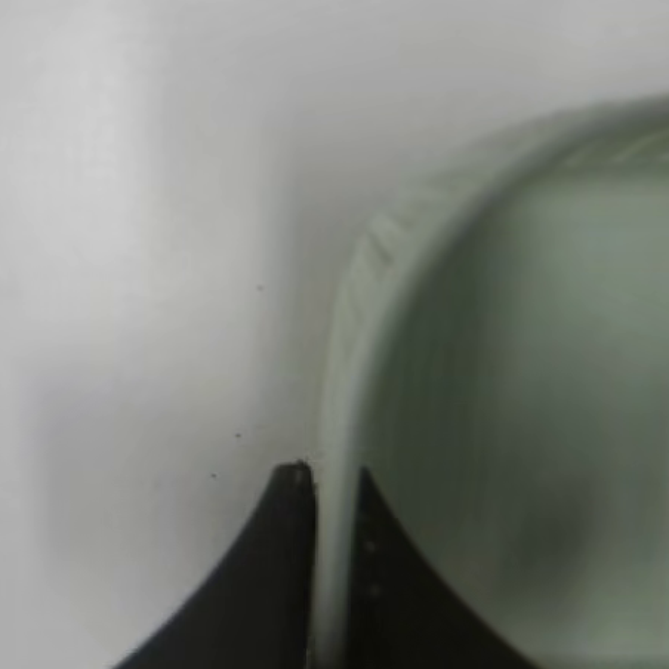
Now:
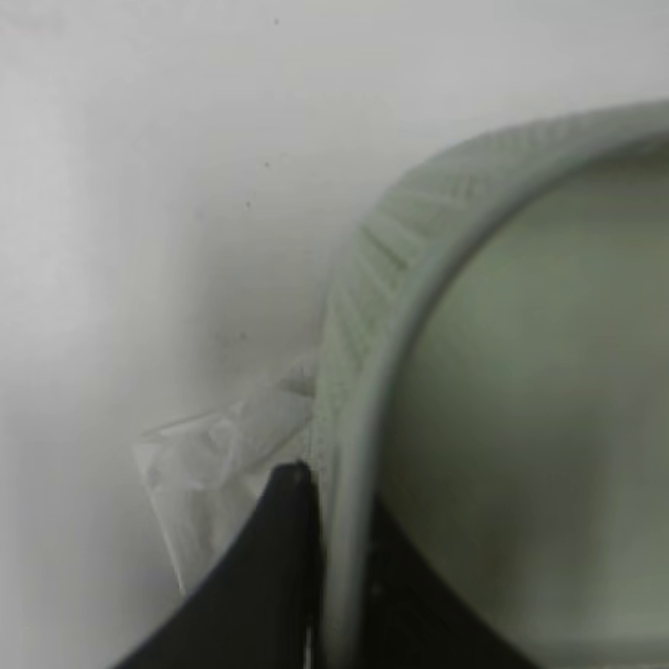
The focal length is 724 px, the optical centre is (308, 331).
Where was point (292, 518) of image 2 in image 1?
on the gripper
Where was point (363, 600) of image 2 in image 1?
on the gripper
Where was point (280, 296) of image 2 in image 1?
hidden
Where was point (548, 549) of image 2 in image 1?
out of view
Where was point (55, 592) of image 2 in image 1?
out of view
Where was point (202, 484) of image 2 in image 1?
out of view
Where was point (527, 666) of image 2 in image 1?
on the gripper
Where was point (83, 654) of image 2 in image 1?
out of view
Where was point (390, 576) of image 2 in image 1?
on the gripper
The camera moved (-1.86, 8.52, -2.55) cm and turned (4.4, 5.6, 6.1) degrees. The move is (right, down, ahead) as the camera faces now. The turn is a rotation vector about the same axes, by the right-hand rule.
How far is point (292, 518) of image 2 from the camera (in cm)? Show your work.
Same point in image 1: it moves with the camera, so can't triangulate
Depth by eye ~ 9.8 cm
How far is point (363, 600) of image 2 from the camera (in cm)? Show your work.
Same point in image 1: it moves with the camera, so can't triangulate
Depth by eye ~ 7.9 cm
